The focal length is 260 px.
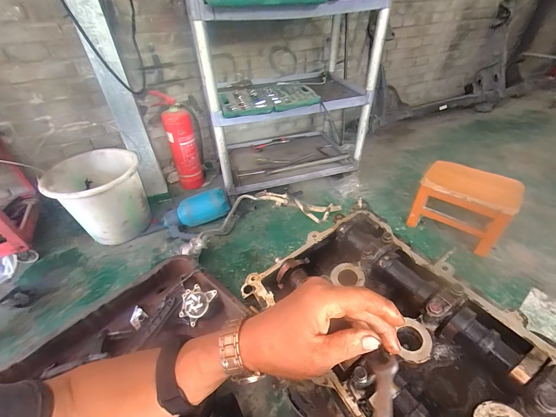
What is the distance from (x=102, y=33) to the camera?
776 mm

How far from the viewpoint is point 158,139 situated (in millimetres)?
1201

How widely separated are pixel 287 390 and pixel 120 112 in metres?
1.09

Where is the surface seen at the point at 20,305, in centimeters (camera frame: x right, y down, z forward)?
(-82.4, 31.1, 83.0)

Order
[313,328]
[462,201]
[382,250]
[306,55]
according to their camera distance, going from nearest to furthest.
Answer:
[313,328]
[382,250]
[462,201]
[306,55]

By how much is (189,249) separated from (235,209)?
29.8 centimetres

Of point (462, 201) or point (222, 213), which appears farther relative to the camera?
point (222, 213)

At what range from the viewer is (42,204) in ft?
3.58

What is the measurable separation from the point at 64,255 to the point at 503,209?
160.5 cm

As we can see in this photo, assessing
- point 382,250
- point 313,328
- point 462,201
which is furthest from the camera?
point 462,201

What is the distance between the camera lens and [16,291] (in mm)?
826

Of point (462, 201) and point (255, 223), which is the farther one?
point (255, 223)

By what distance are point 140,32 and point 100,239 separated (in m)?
0.79

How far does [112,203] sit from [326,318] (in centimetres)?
103.8

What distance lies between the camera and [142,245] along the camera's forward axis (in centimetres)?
106.6

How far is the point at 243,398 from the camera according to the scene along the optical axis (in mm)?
652

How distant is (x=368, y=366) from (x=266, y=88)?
3.341ft

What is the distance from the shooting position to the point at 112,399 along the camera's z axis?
248 millimetres

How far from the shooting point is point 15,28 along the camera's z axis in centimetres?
80.3

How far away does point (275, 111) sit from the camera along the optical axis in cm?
94.4

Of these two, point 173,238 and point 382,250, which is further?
point 173,238

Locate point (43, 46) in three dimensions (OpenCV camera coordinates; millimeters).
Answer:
(-802, -554, 887)

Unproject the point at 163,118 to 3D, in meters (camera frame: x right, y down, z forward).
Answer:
(-0.479, -0.378, 1.089)
